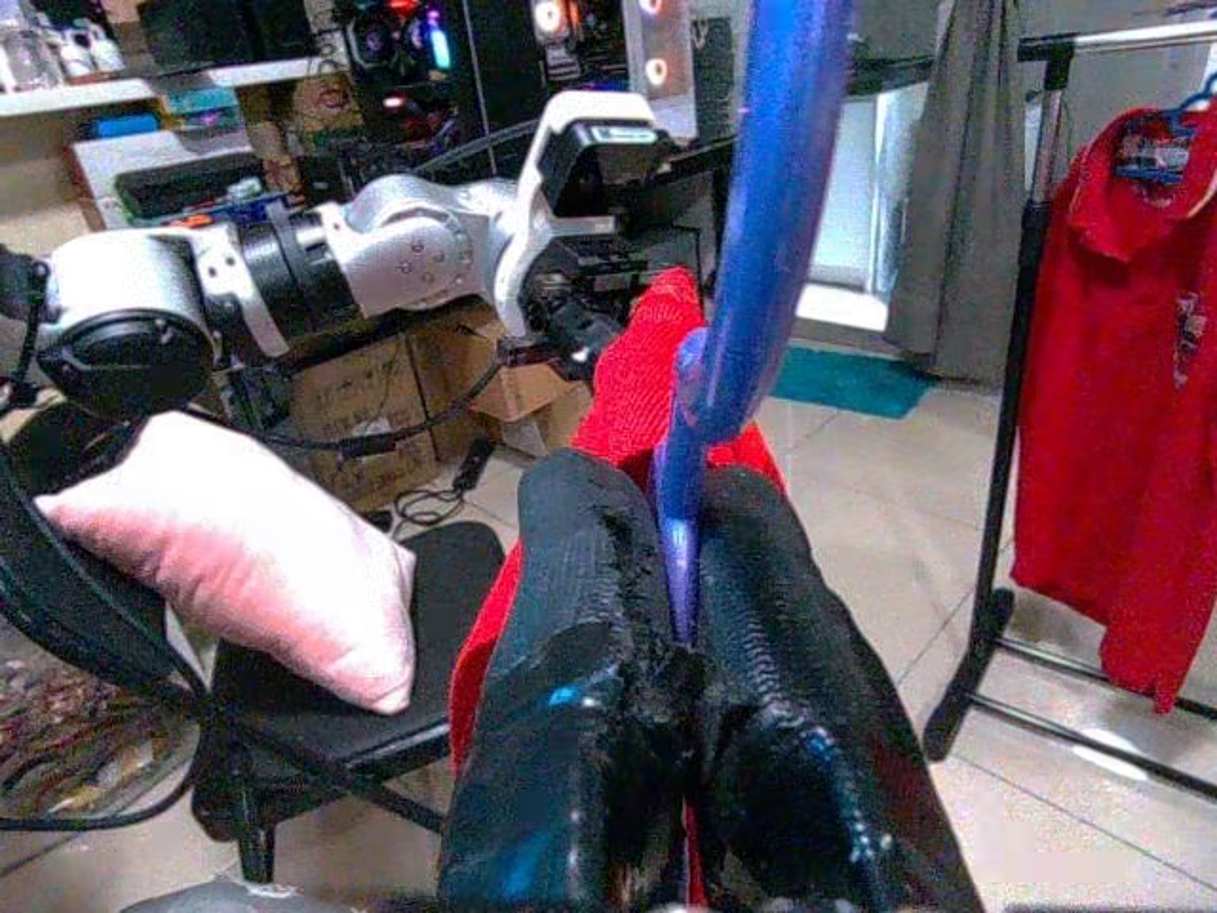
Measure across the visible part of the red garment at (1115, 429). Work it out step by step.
Real size ≈ 65.8 cm
Edges: (1115, 122), (1115, 679)
Apparent size = 679 − 122 = 557 px
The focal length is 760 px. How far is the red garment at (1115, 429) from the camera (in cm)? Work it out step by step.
Depth = focal length × real size / apparent size = 760 × 65.8 / 557 = 89.8 cm
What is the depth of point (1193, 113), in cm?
79.1
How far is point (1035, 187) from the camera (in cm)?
87.9
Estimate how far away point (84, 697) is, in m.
1.214
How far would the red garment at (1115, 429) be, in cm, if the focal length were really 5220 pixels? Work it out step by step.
Depth = focal length × real size / apparent size = 5220 × 65.8 / 557 = 616.7 cm
